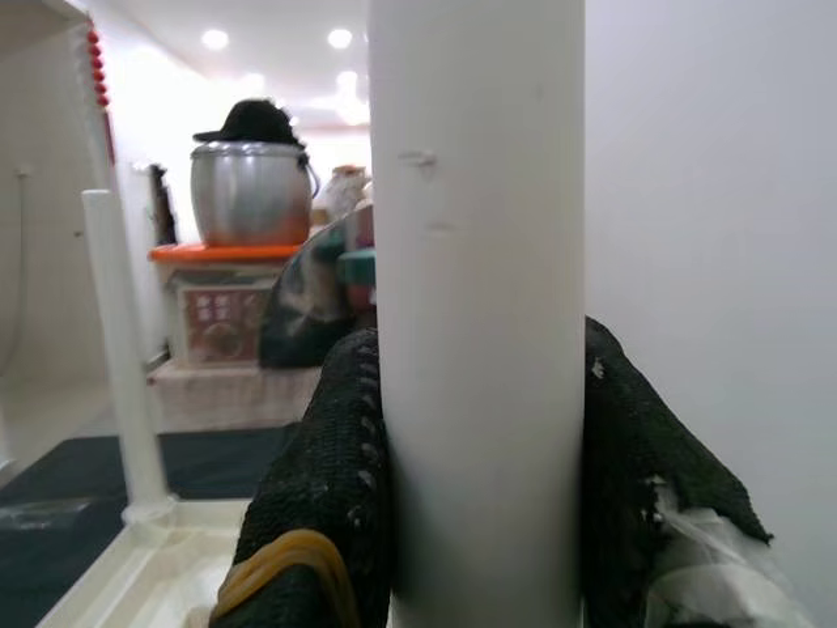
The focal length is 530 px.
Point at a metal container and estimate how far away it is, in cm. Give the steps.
Pixel: (251, 186)
Edges: (192, 194), (310, 194)
Size in the image = 310 − 192 = 118 px
Actual size ≈ 25.8 cm
Depth = focal length × actual size / size in the image = 530 × 25.8 / 118 = 115.9 cm
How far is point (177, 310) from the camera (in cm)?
117.0
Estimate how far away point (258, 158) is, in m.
1.132
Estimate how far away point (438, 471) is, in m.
0.064
